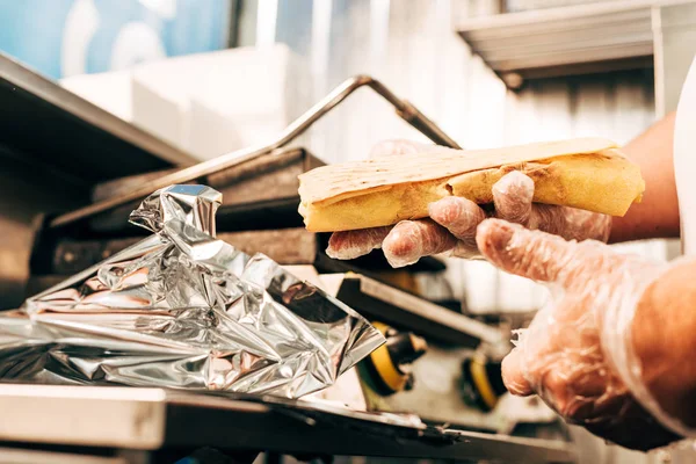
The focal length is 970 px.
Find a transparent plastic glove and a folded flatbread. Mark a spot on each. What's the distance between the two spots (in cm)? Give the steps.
Transparent plastic glove: at (463, 222), depth ≈ 59.8 cm
Folded flatbread: at (466, 180), depth ≈ 58.9 cm
Offset across the image ≈ 2.5 cm
Depth offset = 59.8 − 58.9 = 0.9 cm
Straight-line distance = √(offset across the image² + depth offset²) = √(2.5² + 0.9²) = 2.7 cm
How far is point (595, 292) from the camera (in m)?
0.51
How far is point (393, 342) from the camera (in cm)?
75.4
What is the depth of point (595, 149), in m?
0.58
